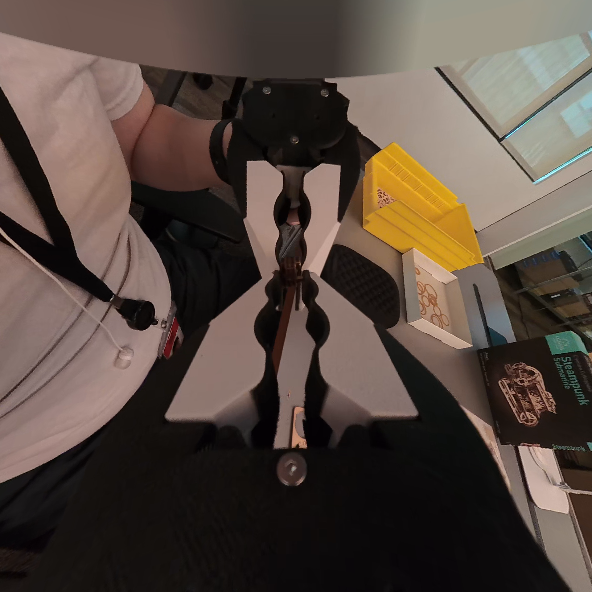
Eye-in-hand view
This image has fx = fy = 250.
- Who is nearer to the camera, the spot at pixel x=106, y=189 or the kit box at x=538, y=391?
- The spot at pixel x=106, y=189
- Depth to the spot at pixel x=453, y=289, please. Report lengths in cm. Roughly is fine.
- 63 cm
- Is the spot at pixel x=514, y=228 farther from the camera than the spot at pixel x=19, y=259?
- Yes
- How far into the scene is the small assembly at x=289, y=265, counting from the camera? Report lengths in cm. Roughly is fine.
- 14 cm
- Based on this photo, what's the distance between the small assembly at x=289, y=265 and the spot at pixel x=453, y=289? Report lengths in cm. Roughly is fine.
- 63 cm
